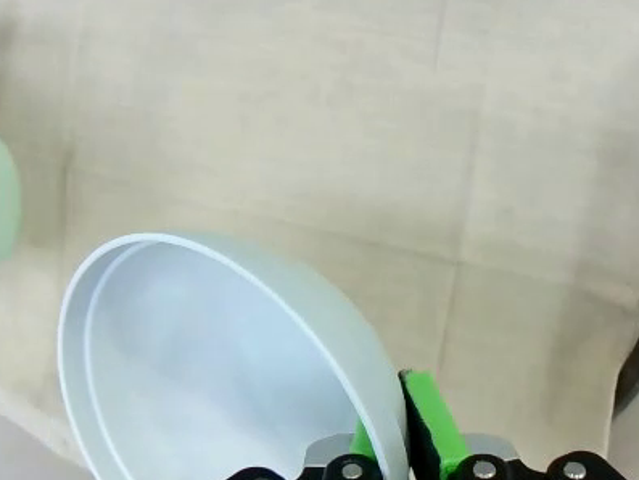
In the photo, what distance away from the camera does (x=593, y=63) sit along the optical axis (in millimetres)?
218

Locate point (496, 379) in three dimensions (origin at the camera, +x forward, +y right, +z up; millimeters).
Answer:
(247, 78, -62)

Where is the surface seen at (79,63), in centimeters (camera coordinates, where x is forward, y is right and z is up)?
(29.3, -13.3, 9.5)

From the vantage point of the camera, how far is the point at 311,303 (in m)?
0.137

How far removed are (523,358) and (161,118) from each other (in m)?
0.208

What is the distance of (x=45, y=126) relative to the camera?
11.95 inches

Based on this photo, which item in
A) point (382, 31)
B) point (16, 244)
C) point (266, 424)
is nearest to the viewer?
point (266, 424)

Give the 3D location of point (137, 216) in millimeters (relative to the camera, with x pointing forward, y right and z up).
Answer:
(296, -95, 12)

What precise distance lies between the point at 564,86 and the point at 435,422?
6.39 inches

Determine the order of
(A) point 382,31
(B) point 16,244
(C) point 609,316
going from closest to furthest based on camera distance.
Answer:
(C) point 609,316 → (A) point 382,31 → (B) point 16,244

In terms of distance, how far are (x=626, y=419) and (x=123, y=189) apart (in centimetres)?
27.6

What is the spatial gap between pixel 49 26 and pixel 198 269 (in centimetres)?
20.9

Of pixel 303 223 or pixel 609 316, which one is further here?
pixel 303 223

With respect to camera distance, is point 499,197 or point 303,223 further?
point 303,223

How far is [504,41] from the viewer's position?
230 millimetres

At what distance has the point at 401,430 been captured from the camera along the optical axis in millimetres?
133

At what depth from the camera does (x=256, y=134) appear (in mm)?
271

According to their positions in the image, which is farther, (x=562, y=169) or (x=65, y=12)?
(x=65, y=12)

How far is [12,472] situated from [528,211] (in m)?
0.378

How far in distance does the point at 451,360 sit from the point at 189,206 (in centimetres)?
14.5

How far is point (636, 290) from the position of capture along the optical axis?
217 millimetres

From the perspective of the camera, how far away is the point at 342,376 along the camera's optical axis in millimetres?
124

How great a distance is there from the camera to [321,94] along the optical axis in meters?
0.260
